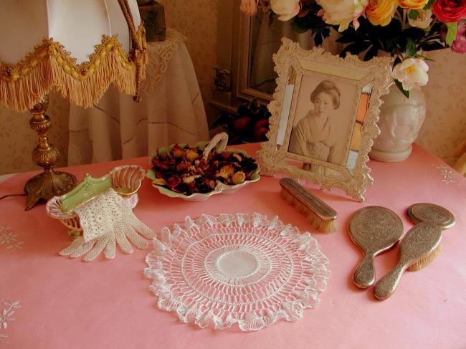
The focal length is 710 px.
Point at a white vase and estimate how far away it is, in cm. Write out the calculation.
Location: (398, 125)
Edges: (385, 160), (416, 86)
Size in the image = sqrt((416 - 385)^2 + (160 - 86)^2) = 80 px
Physical size ≈ 17.2 cm
Distance from the camera = focal length * physical size / size in the image = 710 * 17.2 / 80 = 152.7 cm
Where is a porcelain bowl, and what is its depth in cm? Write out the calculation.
Location: (202, 195)
Edges: (146, 176), (259, 178)
Size in the image = sqrt((259 - 146)^2 + (178 - 176)^2) = 113 px
Physical size ≈ 22.3 cm
Distance from the camera = focal length * physical size / size in the image = 710 * 22.3 / 113 = 140.1 cm
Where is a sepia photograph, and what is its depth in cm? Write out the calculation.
Location: (323, 120)
Edges: (319, 160), (327, 77)
Size in the image = sqrt((327 - 319)^2 + (160 - 77)^2) = 83 px
Physical size ≈ 16.6 cm
Distance from the camera = focal length * physical size / size in the image = 710 * 16.6 / 83 = 142.0 cm
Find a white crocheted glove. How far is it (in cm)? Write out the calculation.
Location: (110, 230)
Edges: (59, 251), (137, 217)
Size in the image = sqrt((137 - 59)^2 + (251 - 217)^2) = 85 px
Physical size ≈ 15.3 cm
Distance from the camera = focal length * physical size / size in the image = 710 * 15.3 / 85 = 127.8 cm
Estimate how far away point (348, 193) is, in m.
1.431
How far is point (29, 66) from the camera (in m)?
1.174
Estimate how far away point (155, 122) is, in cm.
197.9
